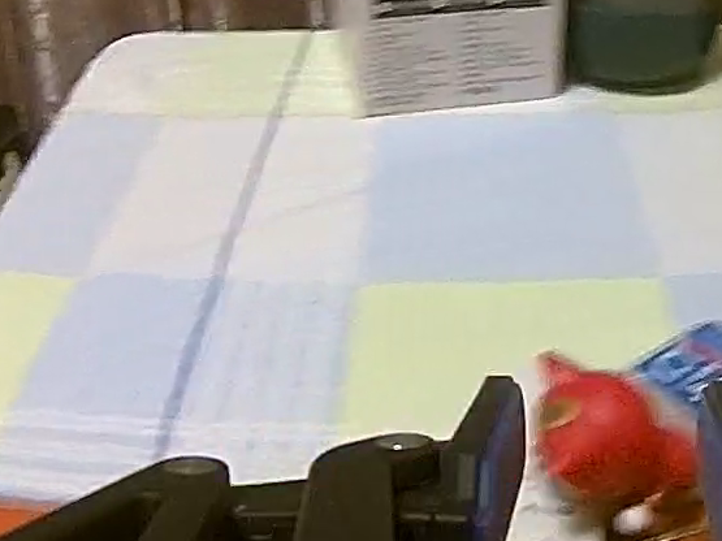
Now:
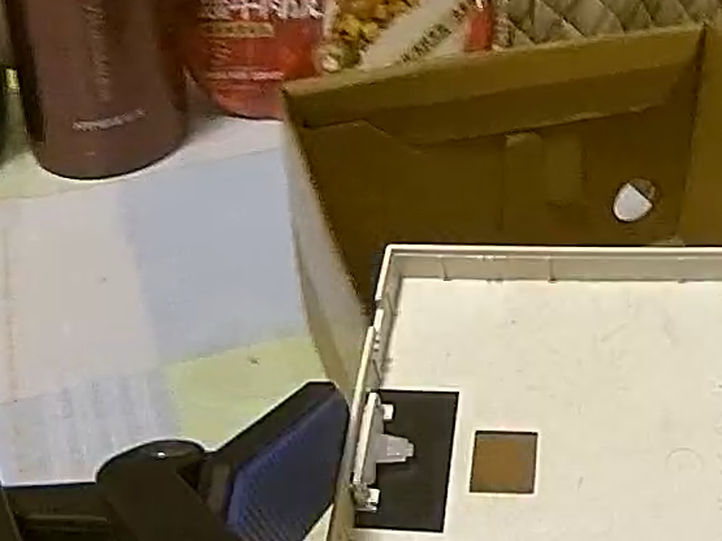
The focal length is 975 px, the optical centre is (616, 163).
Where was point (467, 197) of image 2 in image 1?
out of view
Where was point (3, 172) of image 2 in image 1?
[709, 87]
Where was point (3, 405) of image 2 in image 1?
out of view
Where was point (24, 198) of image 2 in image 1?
out of view
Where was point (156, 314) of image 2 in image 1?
out of view
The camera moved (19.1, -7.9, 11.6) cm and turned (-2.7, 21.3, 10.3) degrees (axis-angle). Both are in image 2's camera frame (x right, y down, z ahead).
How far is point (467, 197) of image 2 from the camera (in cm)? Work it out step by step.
In image 1: out of view, so can't triangulate
Estimated depth ≈ 45.6 cm
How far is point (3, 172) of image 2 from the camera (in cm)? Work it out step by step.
In image 1: (709, 87)
Lens distortion: too large to triangulate
Estimated depth ≈ 52.9 cm
